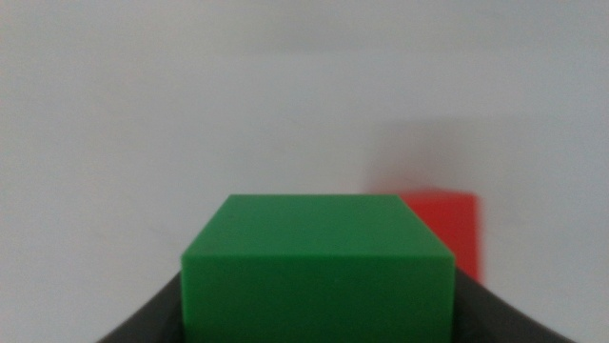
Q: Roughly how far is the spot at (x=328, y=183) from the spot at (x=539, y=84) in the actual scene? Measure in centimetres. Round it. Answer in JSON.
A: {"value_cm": 15}
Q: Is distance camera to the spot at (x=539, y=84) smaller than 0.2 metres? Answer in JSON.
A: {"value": false}
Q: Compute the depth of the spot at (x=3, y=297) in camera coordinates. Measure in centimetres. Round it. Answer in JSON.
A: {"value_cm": 25}
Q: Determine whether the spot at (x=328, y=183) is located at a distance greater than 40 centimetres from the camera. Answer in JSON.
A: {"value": false}
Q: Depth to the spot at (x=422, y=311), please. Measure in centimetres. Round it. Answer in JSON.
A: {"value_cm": 9}
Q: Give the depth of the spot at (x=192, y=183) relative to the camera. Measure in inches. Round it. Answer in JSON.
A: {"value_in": 10}
